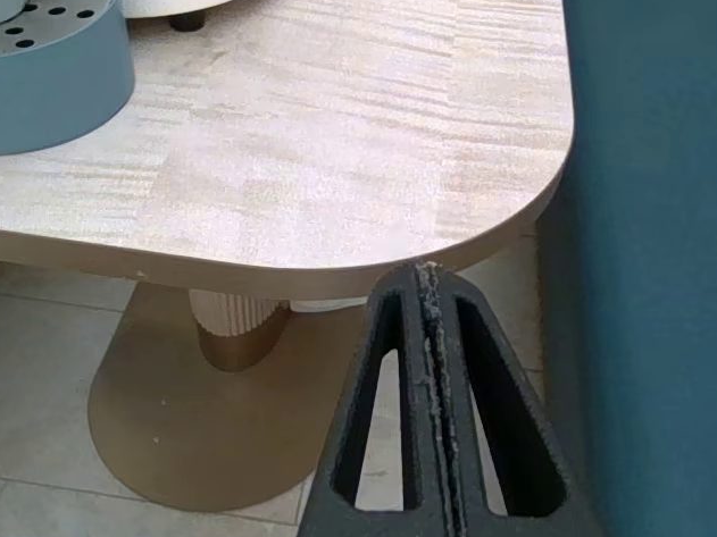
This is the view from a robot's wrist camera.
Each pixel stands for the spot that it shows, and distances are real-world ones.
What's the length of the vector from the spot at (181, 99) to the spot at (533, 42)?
Around 0.239 metres.
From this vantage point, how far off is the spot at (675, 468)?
Somewhere near 0.547 metres.
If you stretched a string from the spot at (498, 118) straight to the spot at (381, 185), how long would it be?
Estimated: 0.097 metres.
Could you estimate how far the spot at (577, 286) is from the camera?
Looks like 0.726 metres.
